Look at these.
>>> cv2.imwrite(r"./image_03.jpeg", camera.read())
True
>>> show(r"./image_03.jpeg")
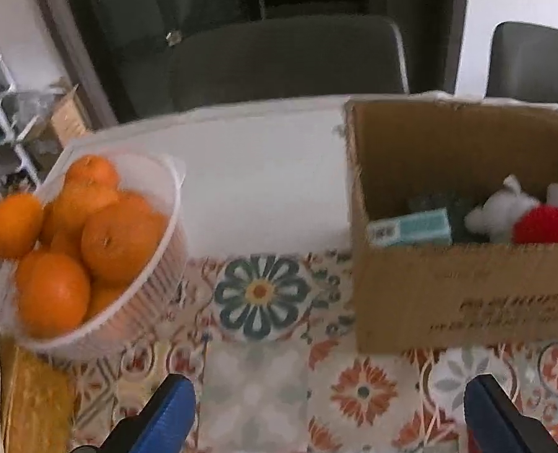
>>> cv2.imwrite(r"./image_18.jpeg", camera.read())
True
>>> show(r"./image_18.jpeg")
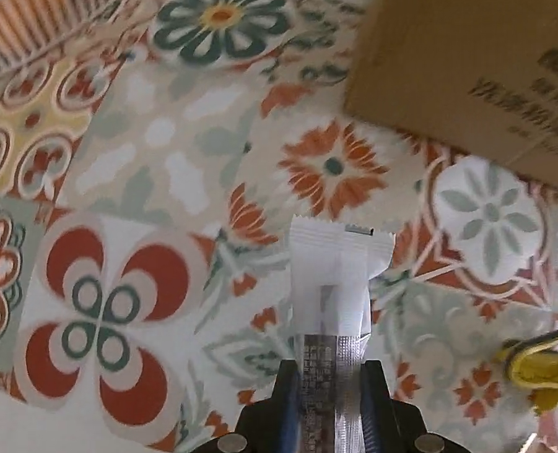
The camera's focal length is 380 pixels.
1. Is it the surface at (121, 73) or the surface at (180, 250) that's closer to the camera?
surface at (180, 250)
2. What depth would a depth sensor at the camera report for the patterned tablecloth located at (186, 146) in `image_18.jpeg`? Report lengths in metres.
0.193
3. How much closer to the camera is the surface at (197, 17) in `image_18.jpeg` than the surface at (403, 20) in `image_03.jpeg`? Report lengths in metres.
1.156
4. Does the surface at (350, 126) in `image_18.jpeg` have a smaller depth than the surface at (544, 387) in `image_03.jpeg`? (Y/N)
Y
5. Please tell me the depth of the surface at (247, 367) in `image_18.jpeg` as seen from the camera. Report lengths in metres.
0.158
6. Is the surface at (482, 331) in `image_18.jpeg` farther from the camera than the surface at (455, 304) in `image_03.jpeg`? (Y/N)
N
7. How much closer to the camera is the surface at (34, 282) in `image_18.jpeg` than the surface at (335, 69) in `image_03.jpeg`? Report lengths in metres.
0.390
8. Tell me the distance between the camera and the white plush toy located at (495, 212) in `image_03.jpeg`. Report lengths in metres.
0.289
